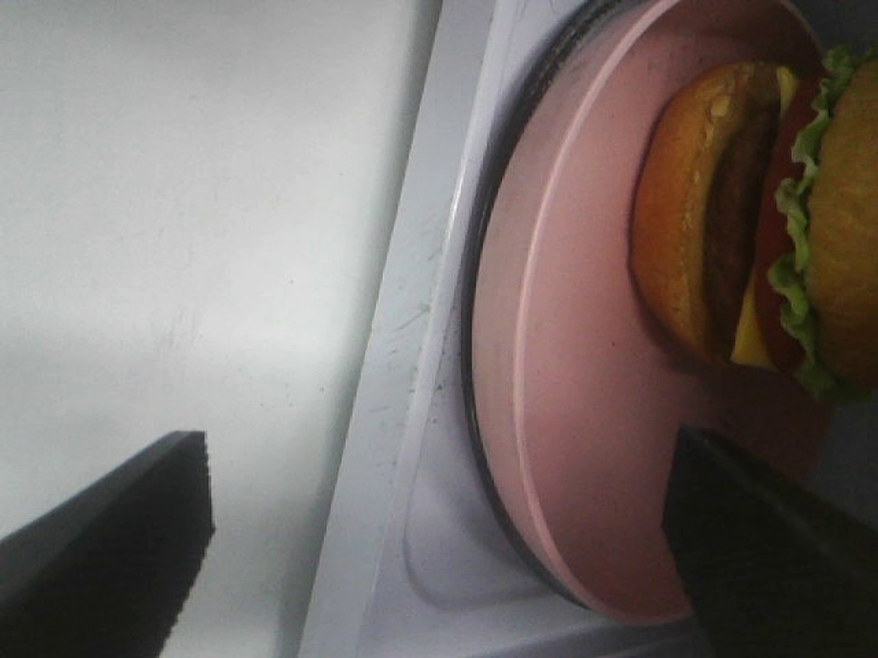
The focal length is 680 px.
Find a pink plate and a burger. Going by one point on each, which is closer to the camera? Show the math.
Pink plate: at (586, 394), depth ≈ 23.7 cm
Burger: at (755, 225), depth ≈ 20.7 cm
Compare the depths: 20.7 < 23.7
Closer to the camera: burger
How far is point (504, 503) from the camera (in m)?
0.191
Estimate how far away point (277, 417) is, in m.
0.223
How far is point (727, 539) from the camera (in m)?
0.101
